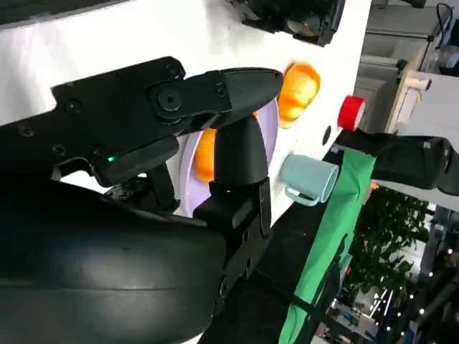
To grasp the teal mug, the gripper must open about 113 mm.
